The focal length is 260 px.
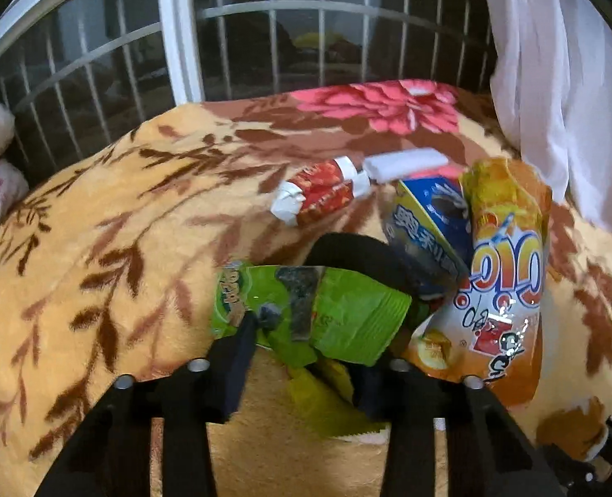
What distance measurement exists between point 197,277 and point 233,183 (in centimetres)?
11.7

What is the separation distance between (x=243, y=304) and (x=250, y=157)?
0.215 meters

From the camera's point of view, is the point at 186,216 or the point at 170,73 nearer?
the point at 186,216

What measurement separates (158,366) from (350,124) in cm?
37.9

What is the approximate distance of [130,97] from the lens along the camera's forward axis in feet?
1.345

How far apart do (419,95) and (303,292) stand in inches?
20.98

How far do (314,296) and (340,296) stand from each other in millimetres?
12

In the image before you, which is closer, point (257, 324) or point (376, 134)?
point (257, 324)

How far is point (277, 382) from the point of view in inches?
5.29

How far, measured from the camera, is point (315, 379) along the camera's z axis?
100 millimetres

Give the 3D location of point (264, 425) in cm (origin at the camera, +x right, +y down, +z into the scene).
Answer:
(-2.2, 9.7, 11.5)

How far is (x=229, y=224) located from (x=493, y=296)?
0.197 m

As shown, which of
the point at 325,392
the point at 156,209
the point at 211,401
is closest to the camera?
the point at 211,401

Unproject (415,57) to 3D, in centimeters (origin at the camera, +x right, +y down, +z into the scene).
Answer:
(29.0, -50.7, 49.2)

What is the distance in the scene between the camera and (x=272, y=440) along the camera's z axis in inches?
4.29

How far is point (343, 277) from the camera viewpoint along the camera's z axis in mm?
94

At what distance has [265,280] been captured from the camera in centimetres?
11.9

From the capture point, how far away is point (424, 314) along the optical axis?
0.145 m

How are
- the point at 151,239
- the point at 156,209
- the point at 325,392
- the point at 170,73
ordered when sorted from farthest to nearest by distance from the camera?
1. the point at 170,73
2. the point at 156,209
3. the point at 151,239
4. the point at 325,392

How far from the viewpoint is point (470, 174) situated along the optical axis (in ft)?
0.442

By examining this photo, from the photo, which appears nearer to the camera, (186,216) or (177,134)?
(186,216)

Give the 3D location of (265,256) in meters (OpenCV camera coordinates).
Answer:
(-0.030, 0.006, 0.190)

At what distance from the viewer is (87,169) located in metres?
0.307
